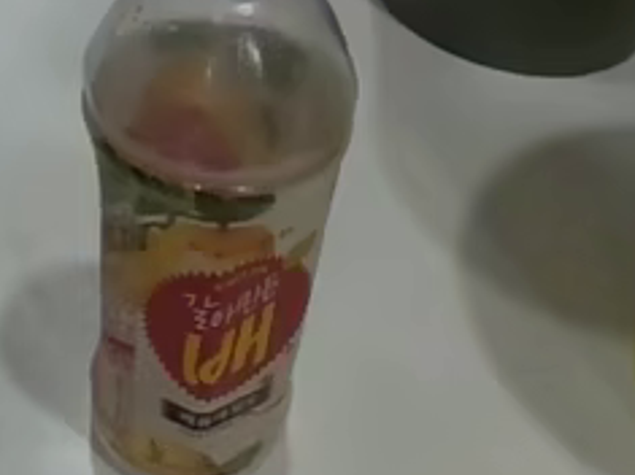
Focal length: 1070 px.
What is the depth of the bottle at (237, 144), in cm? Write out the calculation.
Physical span ~ 6.0 cm
Endpoints: (95, 144), (347, 144)
Span in the image = 347 - 95 = 252 px
Depth = focal length * physical span / span in the image = 1070 * 6.0 / 252 = 25.5 cm
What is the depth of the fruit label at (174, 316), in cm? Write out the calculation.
Physical span ~ 5.8 cm
Endpoints: (102, 309), (301, 330)
Span in the image = sqrt((301 - 102)**2 + (330 - 309)**2) = 200 px
Depth = focal length * physical span / span in the image = 1070 * 5.8 / 200 = 31.0 cm
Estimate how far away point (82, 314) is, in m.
0.398
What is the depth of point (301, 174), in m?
0.254
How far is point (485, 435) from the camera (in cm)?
39.1
